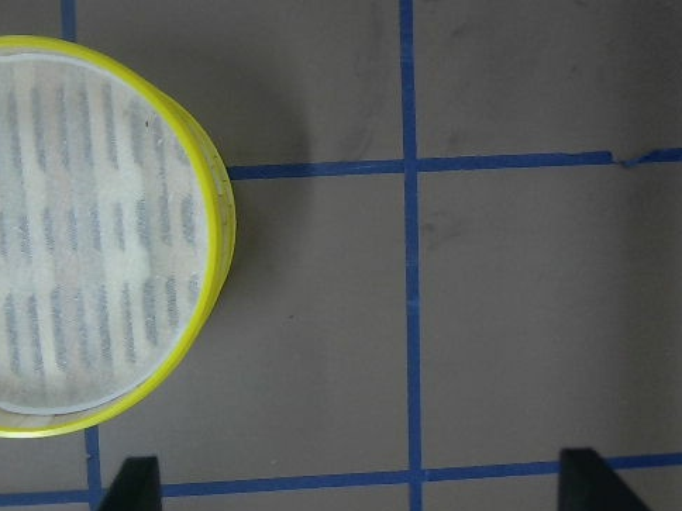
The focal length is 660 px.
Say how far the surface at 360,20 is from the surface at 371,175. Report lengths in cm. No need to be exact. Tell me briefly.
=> 11cm or so.
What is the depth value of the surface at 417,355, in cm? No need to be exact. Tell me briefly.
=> Approximately 50cm.
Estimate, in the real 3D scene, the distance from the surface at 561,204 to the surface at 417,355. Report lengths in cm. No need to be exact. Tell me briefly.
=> Around 16cm, point to point.
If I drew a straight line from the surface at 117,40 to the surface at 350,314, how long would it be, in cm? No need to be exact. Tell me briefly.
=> Straight line: 26cm.
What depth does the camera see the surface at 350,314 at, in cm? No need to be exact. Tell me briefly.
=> It's 49cm away.
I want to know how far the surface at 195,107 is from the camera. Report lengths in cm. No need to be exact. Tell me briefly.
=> I'd say 46cm.
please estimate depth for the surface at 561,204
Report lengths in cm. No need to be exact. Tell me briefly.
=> About 50cm from the camera.
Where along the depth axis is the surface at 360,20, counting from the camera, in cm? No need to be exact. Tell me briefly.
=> The camera is 47cm from the surface at 360,20.
